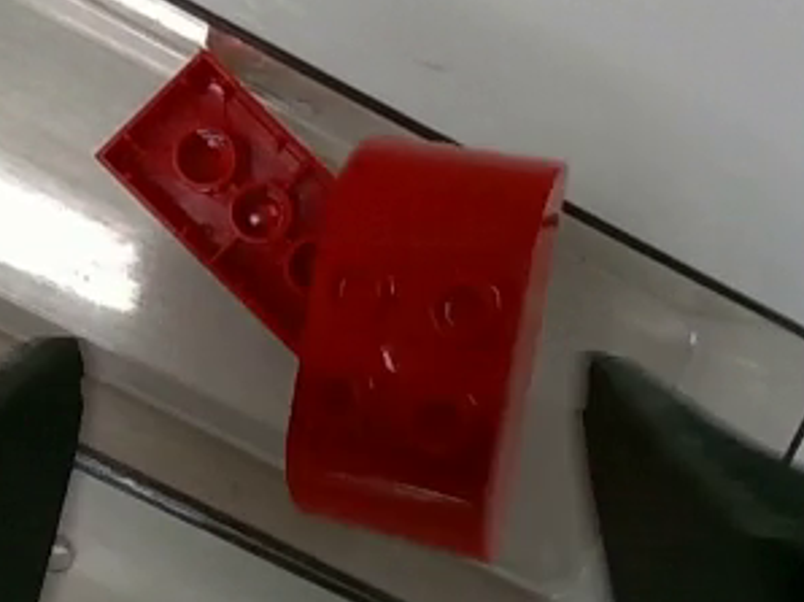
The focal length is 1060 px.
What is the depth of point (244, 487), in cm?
24.5
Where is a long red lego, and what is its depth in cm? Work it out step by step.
Pixel: (203, 155)
Opposite edges: (193, 253), (300, 146)
Size in the image = √((300 − 193)² + (253 − 146)²) = 151 px
True size ≈ 3.1 cm
Distance = focal length × true size / size in the image = 1060 × 3.1 / 151 = 21.8 cm
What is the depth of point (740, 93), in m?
0.255
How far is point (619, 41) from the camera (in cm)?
25.2
